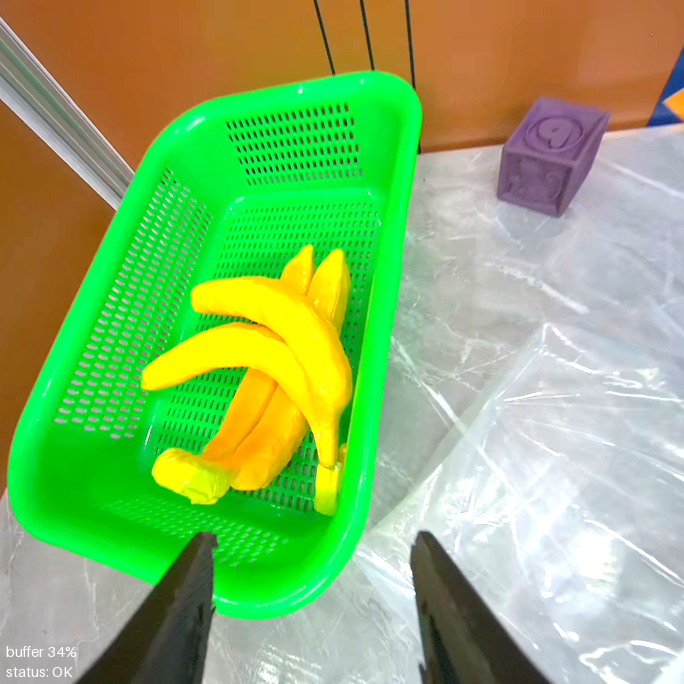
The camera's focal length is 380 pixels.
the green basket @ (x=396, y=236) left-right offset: right 5.2 cm
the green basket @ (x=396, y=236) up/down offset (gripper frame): up 2.9 cm
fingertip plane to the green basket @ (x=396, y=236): 18.6 cm
